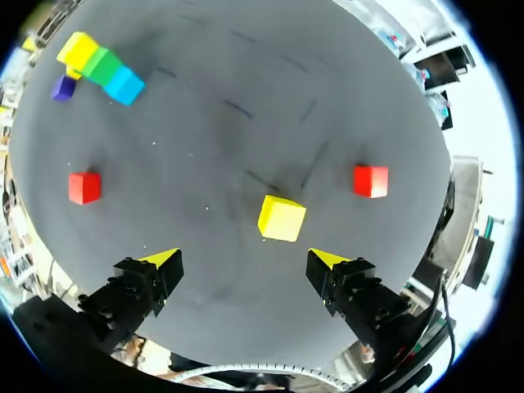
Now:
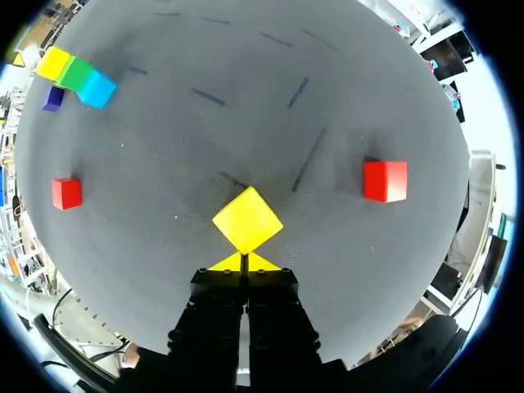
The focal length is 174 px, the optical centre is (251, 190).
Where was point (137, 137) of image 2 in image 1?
[166, 136]
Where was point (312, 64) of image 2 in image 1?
[320, 85]
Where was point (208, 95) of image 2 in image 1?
[236, 106]
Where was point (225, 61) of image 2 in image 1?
[250, 77]
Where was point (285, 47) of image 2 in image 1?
[299, 69]
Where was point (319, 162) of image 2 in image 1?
[322, 167]
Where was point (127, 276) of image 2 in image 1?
hidden
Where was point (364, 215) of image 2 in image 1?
[354, 209]
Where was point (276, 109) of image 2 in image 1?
[291, 123]
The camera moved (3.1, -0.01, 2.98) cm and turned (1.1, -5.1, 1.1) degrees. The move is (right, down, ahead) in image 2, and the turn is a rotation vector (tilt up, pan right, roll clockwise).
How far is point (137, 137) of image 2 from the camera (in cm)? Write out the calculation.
Match in image 1: (166, 136)
Lens distortion: too large to triangulate
Depth ~ 12.0 cm
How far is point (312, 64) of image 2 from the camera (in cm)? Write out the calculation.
Match in image 1: (320, 85)
Lens distortion: too large to triangulate
Depth ~ 11.3 cm
